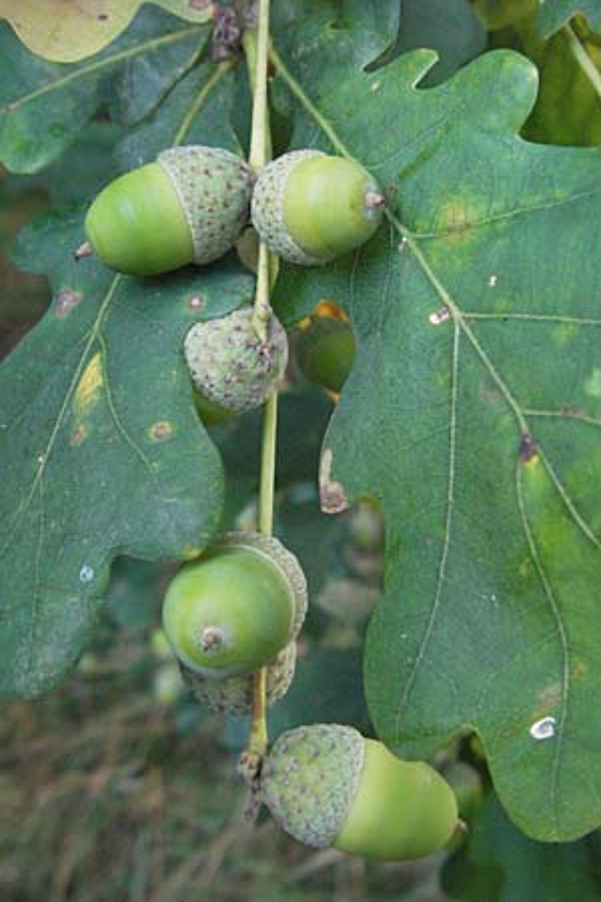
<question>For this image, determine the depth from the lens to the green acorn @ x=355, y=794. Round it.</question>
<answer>The camera is 31 cm from the green acorn @ x=355, y=794.</answer>
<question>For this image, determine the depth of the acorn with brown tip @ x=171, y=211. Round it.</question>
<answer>The camera is 31 cm from the acorn with brown tip @ x=171, y=211.</answer>
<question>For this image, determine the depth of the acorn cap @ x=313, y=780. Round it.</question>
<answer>The camera is 30 cm from the acorn cap @ x=313, y=780.</answer>
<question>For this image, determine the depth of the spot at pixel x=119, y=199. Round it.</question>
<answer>The camera is 32 cm from the spot at pixel x=119, y=199.</answer>
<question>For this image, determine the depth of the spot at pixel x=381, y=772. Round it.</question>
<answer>The camera is 31 cm from the spot at pixel x=381, y=772.</answer>
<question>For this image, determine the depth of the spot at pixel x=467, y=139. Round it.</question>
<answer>The camera is 32 cm from the spot at pixel x=467, y=139.</answer>
